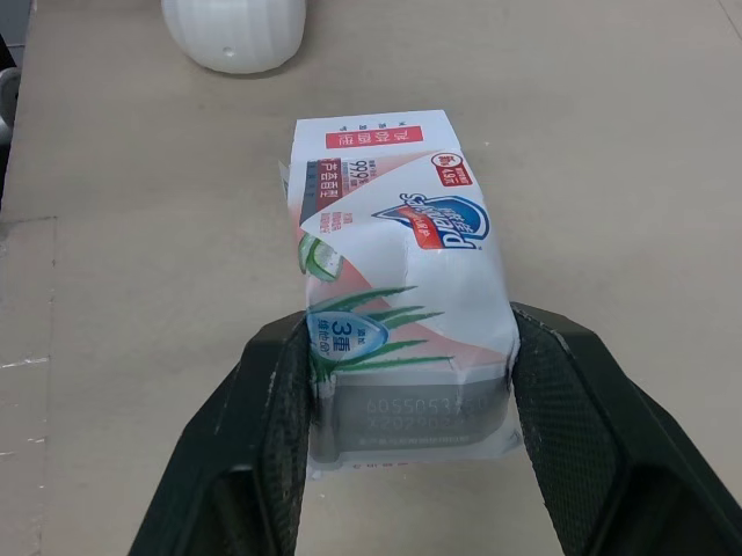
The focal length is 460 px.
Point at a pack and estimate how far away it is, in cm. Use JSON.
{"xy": [394, 261], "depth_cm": 9.0}
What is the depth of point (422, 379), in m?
0.087
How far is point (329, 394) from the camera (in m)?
0.089
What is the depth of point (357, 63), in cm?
23.4
